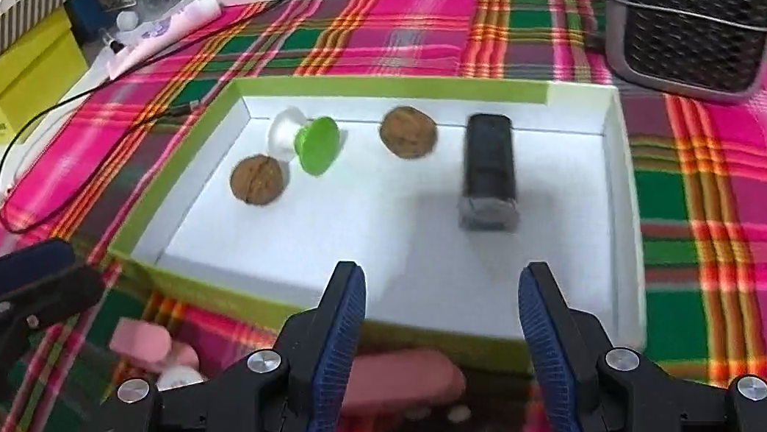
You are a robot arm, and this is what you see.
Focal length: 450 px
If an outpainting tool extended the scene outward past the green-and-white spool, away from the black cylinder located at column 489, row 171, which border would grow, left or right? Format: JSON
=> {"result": "left"}
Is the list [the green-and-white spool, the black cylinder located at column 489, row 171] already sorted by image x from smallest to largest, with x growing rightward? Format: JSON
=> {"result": "yes"}
